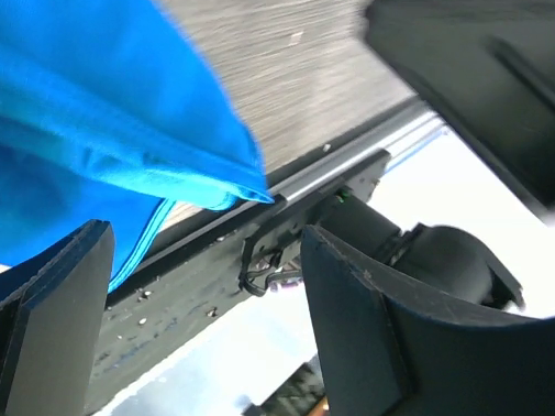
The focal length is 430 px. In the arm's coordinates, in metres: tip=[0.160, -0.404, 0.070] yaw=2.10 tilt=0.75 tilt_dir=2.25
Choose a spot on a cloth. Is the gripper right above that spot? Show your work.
Cloth: at (39, 102)
Going straight down, the gripper lands at: (164, 195)
Offset right in the image: about -0.032 m
Offset up in the image: about 0.052 m
Image right, in the arm's axes = (cos(yaw), sin(yaw)) = (cos(2.10), sin(2.10)) = (-0.505, 0.863)
Image up, in the arm's axes = (-sin(yaw), cos(yaw)) = (-0.863, -0.505)
Move = offset right * image right + offset up * image up = -0.032 * (-0.505, 0.863) + 0.052 * (-0.863, -0.505) = (-0.029, -0.054) m
New position = tip + move = (0.160, -0.404) + (-0.029, -0.054) = (0.131, -0.458) m
Distance to move = sqrt((-0.029)^2 + (-0.054)^2) = 0.061 m
Lined up (within 0.02 m)? 0.061 >= 0.02, so no
